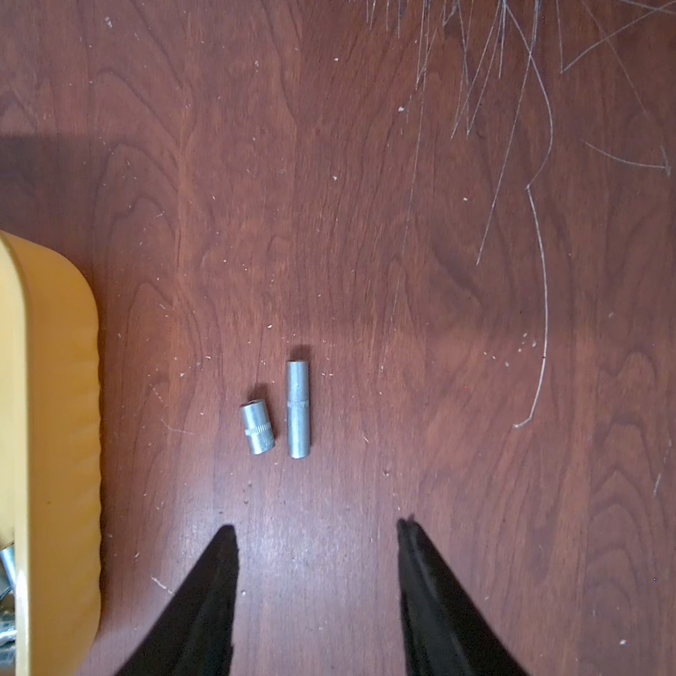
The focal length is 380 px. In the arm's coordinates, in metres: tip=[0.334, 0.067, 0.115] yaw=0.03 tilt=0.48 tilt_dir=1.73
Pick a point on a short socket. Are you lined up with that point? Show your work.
Short socket: pixel (256, 416)
Going straight down, the gripper lands at: (341, 438)
Error right in the image ≈ -0.043 m
Error up in the image ≈ 0.012 m
Image right, in the arm's axes = (cos(yaw), sin(yaw)) = (cos(0.03), sin(0.03)) = (1.000, 0.030)
Image up, in the arm's axes = (-sin(yaw), cos(yaw)) = (-0.030, 1.000)
Move = error right × image right + error up × image up = -0.043 × (1.000, 0.030) + 0.012 × (-0.030, 1.000) = (-0.043, 0.011) m
Goal = tip + move = (0.334, 0.067) + (-0.043, 0.011) = (0.291, 0.078) m
Length of the move = √((-0.043)² + 0.011²) = 0.044 m
Lined up (within 0.02 m)? 0.044 ≥ 0.02, so no
